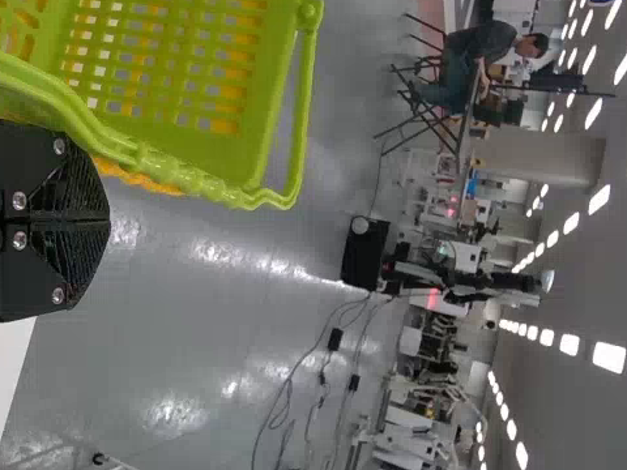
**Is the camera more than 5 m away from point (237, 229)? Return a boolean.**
False

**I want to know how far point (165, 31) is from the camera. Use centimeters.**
35.0 cm.

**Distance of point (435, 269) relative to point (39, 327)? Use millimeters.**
3384 mm.

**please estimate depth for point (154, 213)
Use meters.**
1.752 m.

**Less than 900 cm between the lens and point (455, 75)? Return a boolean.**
True

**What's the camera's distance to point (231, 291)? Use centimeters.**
247.0 cm.

